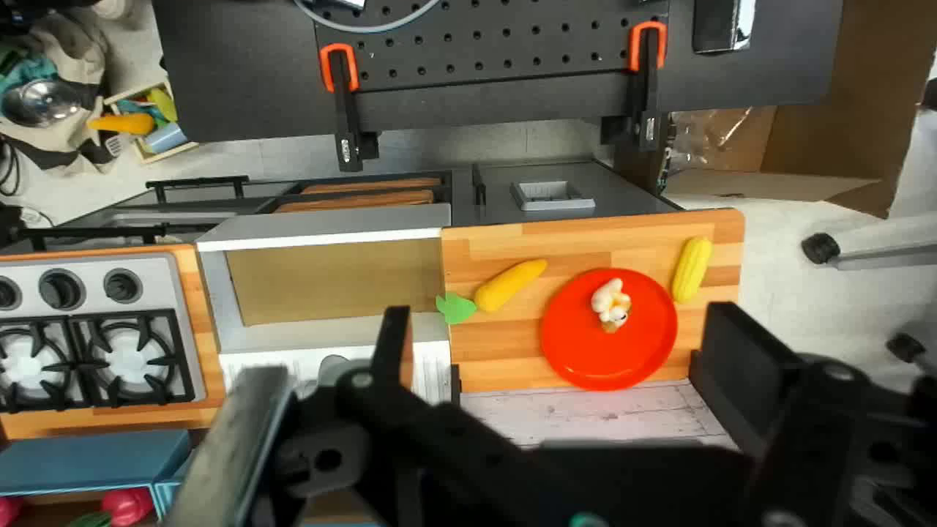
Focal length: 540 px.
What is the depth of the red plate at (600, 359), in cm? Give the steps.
Actual size ≈ 18.2 cm
Edge pixels: (540, 329), (676, 329)
Size in the image = 676 - 540 = 136 px
Distance = focal length · actual size / size in the image = 540 · 18.2 / 136 = 72.3 cm
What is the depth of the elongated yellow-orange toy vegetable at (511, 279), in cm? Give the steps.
Actual size ≈ 9.8 cm
Edge pixels: (478, 307), (535, 260)
Size in the image = √((535 - 478)² + (307 - 260)²) = 74 px
Distance = focal length · actual size / size in the image = 540 · 9.8 / 74 = 71.5 cm
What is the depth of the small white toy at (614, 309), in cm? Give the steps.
Actual size ≈ 5.6 cm
Edge pixels: (602, 286), (623, 324)
Size in the image = √((623 - 602)² + (324 - 286)²) = 43 px
Distance = focal length · actual size / size in the image = 540 · 5.6 / 43 = 70.3 cm
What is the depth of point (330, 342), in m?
0.795
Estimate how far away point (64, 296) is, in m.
0.722
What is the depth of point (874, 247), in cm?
134.8
